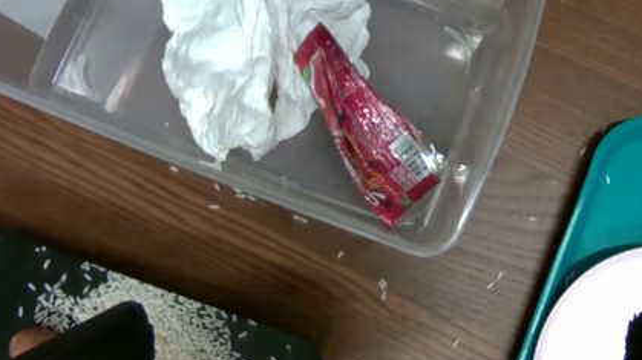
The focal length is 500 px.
Hey, is the red foil wrapper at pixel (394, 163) within 0.2 m of your fingertips right now?
No.

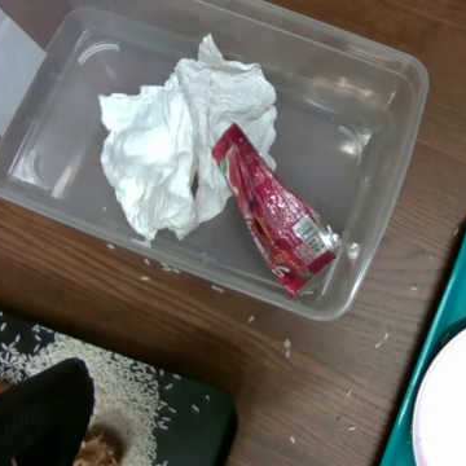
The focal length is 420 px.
Hey, is the red foil wrapper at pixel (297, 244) within 0.1 m of your fingertips right now?
No.

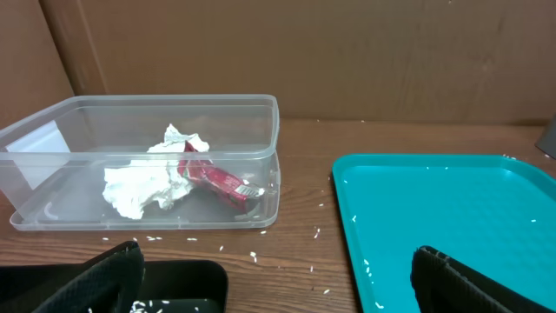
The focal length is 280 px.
Hey, is the red foil wrapper within 0.17 m of your fingertips right now?
No.

